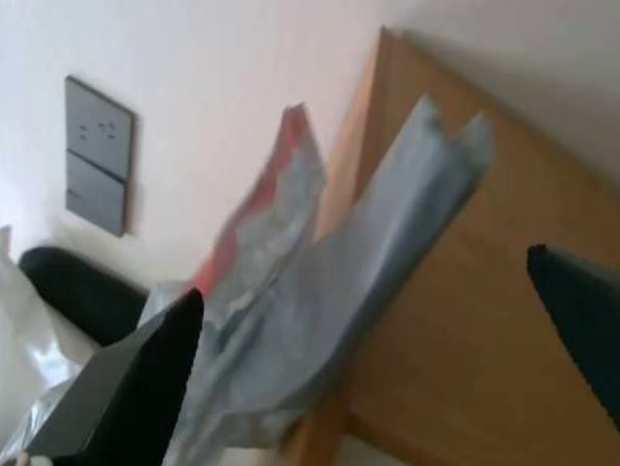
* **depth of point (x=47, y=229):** 66.8 cm
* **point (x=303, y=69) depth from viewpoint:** 43.7 cm
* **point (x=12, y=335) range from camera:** 62.4 cm
